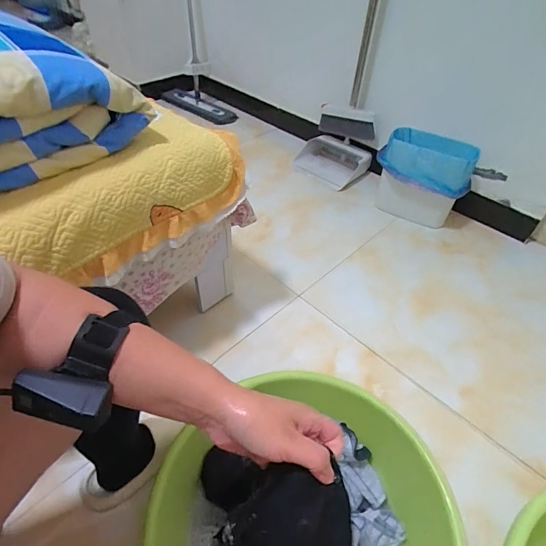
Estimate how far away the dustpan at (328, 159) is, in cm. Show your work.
Edge pixels: (307, 141), (363, 174)
Real size ≈ 27.9 cm
Size in the image = √((363 - 307)² + (174 - 141)²) = 65 px
Focal length ≈ 360 px
Distance = focal length · real size / size in the image = 360 · 27.9 / 65 = 154.5 cm
